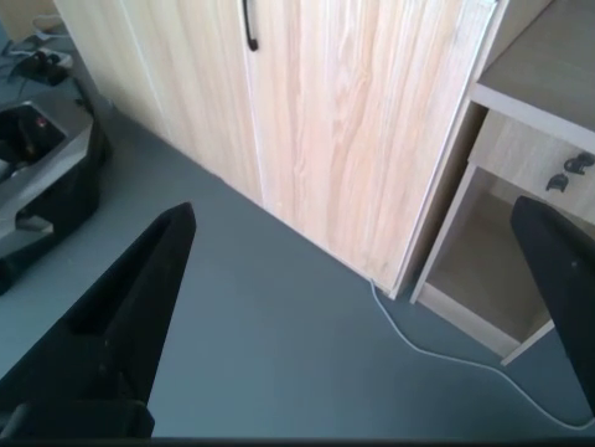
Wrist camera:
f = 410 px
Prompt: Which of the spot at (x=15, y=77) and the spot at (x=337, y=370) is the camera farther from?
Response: spot at (x=15, y=77)

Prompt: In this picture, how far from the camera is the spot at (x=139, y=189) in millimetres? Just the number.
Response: 1332

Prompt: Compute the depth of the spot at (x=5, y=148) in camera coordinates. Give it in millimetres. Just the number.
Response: 1166

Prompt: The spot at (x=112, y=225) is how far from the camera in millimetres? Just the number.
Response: 1251

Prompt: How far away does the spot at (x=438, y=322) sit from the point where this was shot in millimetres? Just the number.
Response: 1097

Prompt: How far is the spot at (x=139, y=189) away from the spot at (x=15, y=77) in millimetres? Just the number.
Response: 772

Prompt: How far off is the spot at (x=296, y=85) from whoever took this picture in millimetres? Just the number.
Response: 789

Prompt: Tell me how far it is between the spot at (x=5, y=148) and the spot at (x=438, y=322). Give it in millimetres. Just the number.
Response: 1277

